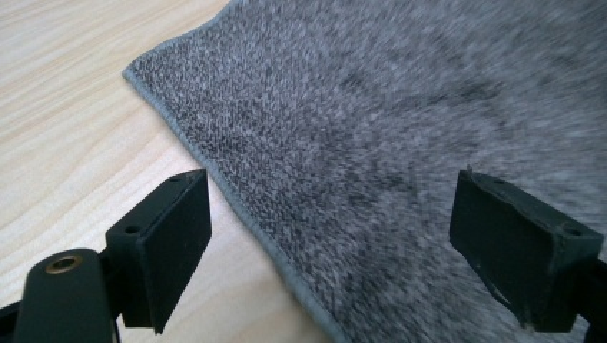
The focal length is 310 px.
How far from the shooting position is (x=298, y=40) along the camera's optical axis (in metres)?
0.190

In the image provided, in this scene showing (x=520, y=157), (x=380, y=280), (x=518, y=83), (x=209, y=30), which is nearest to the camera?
(x=380, y=280)

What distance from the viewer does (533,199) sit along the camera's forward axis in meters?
0.075

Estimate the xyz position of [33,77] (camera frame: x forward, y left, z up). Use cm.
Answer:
(18.4, 16.1, 5.6)

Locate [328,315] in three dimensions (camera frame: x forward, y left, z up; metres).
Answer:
(0.123, -0.010, -0.057)

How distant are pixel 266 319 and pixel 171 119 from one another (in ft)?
0.371

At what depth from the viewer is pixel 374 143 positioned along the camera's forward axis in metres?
0.157

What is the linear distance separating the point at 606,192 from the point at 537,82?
0.218 feet

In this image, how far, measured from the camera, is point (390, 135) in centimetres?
15.9

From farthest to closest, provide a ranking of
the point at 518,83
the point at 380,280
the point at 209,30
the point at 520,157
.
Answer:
the point at 209,30
the point at 518,83
the point at 520,157
the point at 380,280

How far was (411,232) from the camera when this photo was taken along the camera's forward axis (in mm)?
136

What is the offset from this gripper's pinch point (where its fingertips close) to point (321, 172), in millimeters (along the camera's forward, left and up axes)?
(37, 1, 7)

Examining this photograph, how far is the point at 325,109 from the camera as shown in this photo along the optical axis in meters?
0.167

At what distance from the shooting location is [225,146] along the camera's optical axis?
0.159 metres

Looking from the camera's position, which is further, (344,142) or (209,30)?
(209,30)

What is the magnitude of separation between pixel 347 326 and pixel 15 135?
195 mm

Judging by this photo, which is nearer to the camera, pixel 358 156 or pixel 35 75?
pixel 358 156

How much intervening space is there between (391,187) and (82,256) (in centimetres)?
12.0

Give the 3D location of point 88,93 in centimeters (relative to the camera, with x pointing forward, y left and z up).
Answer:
(17.7, 12.4, 4.5)

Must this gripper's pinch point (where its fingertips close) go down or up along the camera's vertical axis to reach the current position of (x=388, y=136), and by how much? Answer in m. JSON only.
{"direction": "up", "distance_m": 0.025}

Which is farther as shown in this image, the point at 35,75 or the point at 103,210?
the point at 35,75

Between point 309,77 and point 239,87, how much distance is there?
0.132ft

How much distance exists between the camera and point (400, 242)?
135mm

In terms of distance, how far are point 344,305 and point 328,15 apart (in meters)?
0.173

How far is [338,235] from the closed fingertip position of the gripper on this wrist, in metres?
0.031

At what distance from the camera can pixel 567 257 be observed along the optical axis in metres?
0.062

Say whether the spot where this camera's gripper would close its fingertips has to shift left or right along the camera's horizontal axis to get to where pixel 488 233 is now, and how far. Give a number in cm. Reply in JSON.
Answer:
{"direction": "right", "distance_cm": 3.9}
